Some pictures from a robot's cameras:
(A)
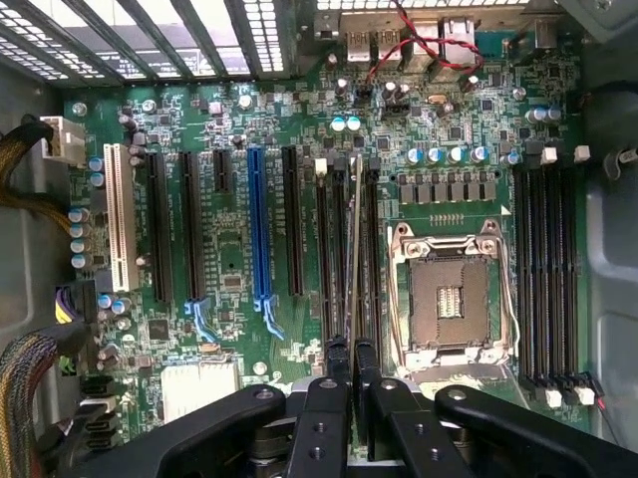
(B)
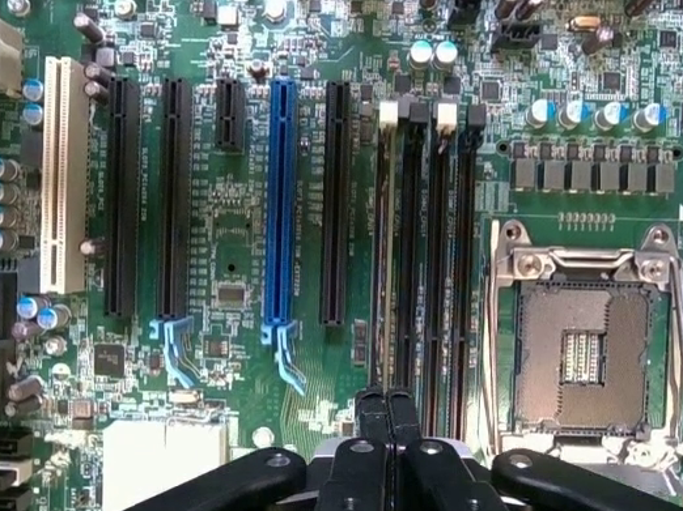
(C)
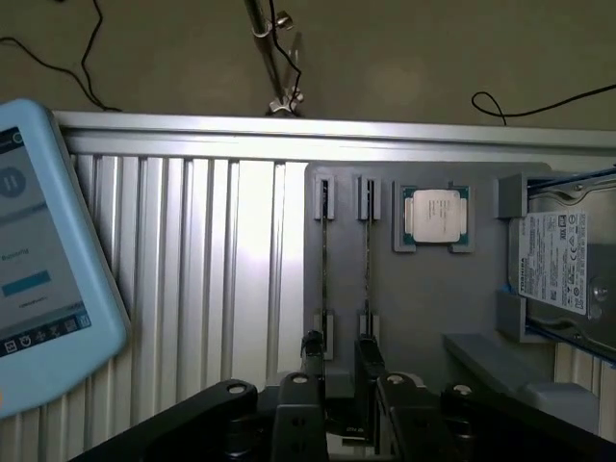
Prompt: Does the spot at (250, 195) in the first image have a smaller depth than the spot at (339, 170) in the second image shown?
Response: no

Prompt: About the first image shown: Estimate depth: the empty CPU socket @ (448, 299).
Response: 24.8 cm

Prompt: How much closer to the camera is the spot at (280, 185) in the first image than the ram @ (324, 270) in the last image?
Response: 6.3 cm

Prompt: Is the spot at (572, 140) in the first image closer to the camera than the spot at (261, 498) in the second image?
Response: no

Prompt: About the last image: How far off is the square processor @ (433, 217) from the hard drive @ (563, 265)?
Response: 9.3 cm

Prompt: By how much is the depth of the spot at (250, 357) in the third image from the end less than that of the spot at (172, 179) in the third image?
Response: 7.2 cm

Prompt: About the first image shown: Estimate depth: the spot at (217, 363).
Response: 24.4 cm

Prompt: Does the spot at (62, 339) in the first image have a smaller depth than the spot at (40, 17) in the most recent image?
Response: yes

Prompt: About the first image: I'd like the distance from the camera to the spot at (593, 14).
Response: 18.9 cm

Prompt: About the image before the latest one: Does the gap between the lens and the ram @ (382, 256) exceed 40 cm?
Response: no

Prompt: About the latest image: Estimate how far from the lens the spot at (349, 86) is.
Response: 115.4 cm

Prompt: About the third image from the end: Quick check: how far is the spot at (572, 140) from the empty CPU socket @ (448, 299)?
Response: 12.9 cm

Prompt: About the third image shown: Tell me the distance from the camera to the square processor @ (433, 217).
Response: 29.6 cm

